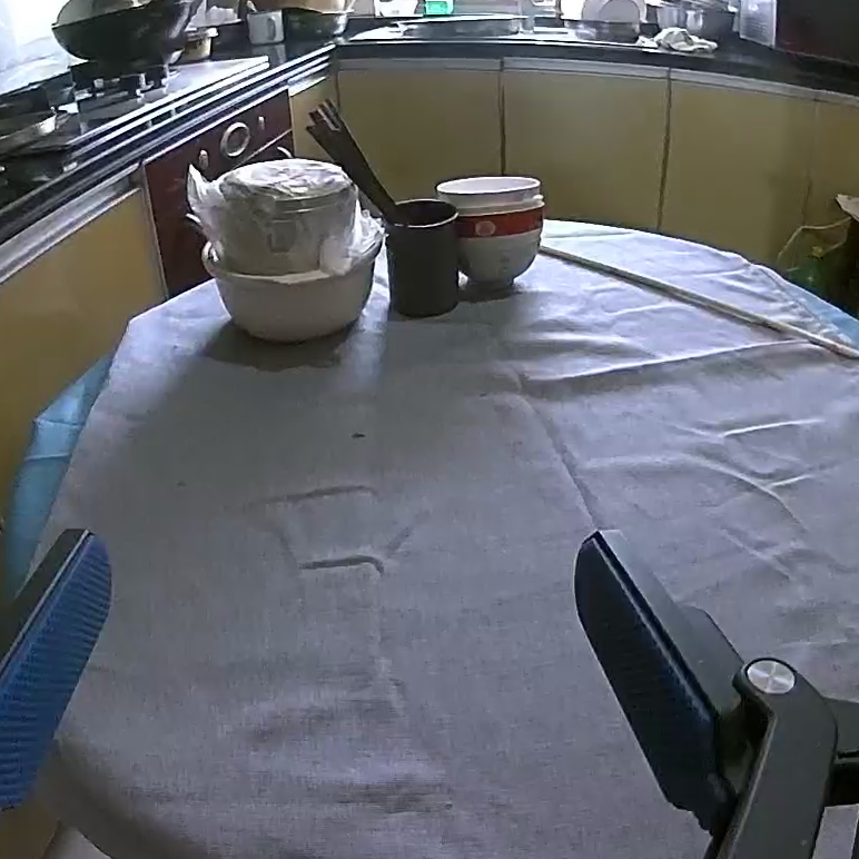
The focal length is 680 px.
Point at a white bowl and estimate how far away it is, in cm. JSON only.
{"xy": [293, 290], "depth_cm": 62.2}
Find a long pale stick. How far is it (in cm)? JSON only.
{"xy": [708, 302], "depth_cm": 68.4}
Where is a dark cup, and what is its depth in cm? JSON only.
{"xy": [421, 257], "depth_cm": 67.7}
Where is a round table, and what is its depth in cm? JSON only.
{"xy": [452, 483], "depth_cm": 48.3}
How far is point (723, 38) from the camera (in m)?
1.61
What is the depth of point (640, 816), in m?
0.26
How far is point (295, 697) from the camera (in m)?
0.34
